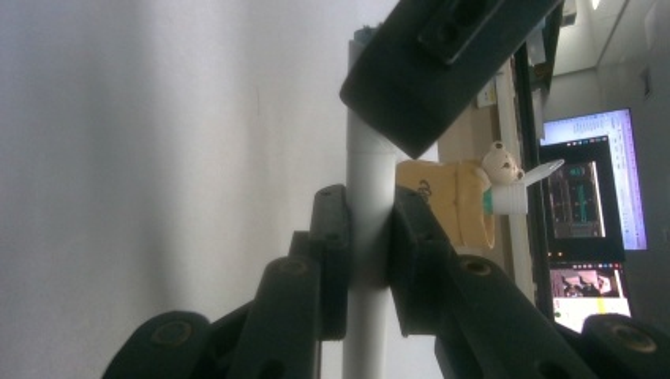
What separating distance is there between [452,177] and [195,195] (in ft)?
0.69

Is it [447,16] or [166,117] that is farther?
[166,117]

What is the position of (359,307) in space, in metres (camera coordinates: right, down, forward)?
(0.007, 0.031, 0.089)

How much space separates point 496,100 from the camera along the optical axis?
153.4 cm

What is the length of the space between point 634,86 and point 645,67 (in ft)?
0.56

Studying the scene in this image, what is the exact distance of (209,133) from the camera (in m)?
0.14

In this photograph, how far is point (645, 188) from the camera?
2727 millimetres

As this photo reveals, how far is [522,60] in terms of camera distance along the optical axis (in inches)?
50.16

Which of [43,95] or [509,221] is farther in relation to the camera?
[509,221]

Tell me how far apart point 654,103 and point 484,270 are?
388.9 cm

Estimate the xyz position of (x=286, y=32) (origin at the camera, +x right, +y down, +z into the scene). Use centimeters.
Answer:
(-2.7, -8.8, 19.3)

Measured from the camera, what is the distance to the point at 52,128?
3.58 inches

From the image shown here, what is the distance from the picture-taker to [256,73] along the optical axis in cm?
16.7

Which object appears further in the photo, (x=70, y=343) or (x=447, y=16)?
(x=70, y=343)

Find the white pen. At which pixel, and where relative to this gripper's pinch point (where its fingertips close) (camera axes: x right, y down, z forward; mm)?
(368, 213), offset (0, 0, -27)

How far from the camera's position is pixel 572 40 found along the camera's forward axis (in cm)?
327.0

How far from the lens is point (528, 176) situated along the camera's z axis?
0.972ft

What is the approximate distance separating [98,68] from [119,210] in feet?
0.14
